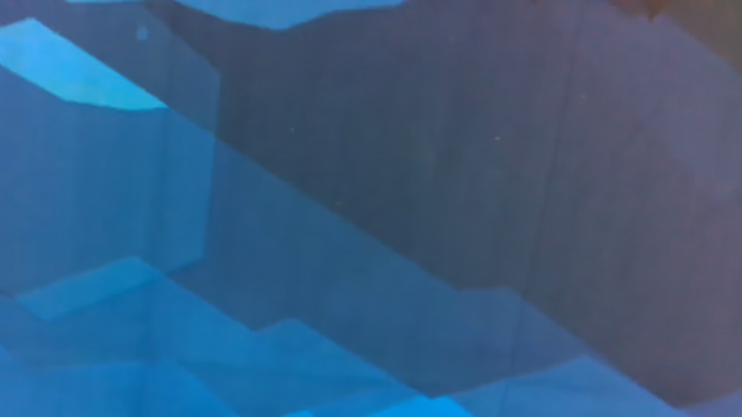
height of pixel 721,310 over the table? It's 0.0cm up.
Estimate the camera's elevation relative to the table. The camera is at 39.0cm.
